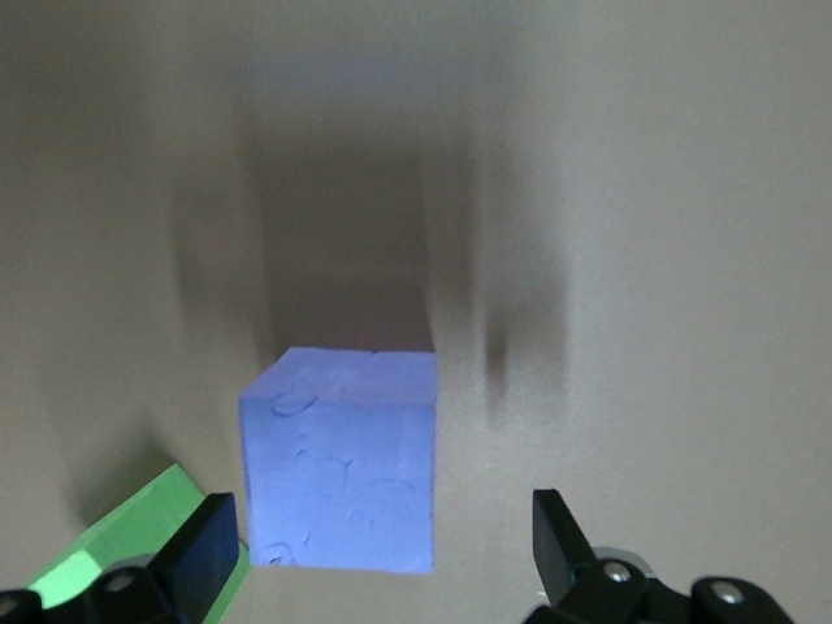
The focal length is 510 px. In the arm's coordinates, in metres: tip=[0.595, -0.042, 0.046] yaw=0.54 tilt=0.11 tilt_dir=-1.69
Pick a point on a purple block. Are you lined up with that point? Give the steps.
Purple block: pixel (339, 423)
Spot straight below the gripper: (386, 497)
Error right in the image ≈ -0.011 m
Error up in the image ≈ 0.030 m
Image right, in the arm's axes = (cos(yaw), sin(yaw)) = (cos(0.54), sin(0.54)) = (0.858, 0.514)
Image up, in the arm's axes = (-sin(yaw), cos(yaw)) = (-0.514, 0.858)
Move = error right × image right + error up × image up = -0.011 × (0.858, 0.514) + 0.030 × (-0.514, 0.858) = (-0.025, 0.020) m
Target = tip + move = (0.595, -0.042) + (-0.025, 0.020) = (0.570, -0.022) m
Length of the move = √((-0.025)² + 0.020²) = 0.032 m
Lined up (within 0.02 m)? 0.032 ≥ 0.02, so no
